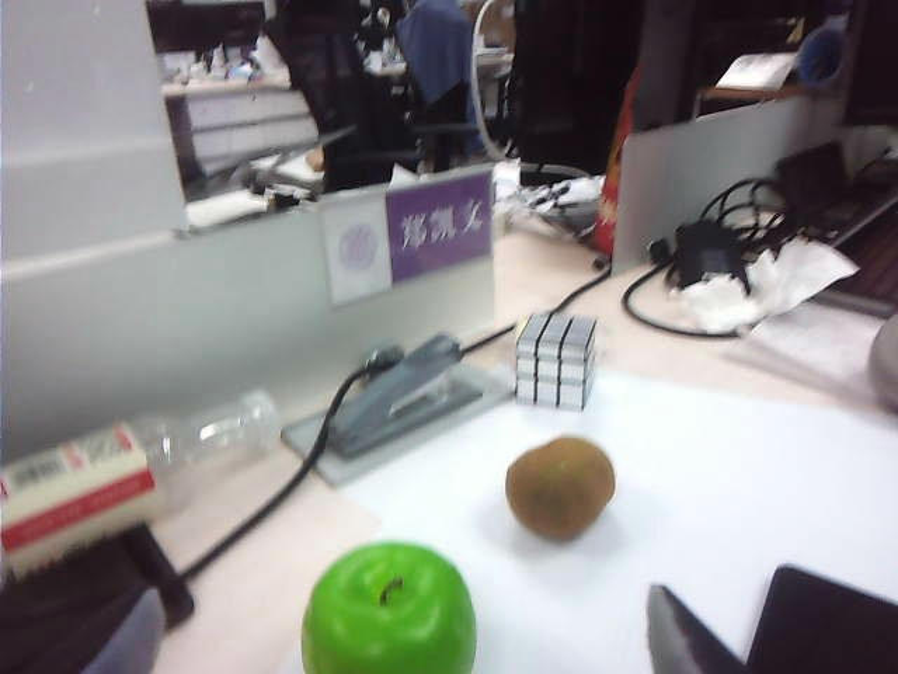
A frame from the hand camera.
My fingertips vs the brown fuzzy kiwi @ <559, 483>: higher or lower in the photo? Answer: lower
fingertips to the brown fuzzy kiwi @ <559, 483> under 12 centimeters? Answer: no
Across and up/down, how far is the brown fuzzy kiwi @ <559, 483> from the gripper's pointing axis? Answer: right: 6.5 centimeters; down: 17.6 centimeters
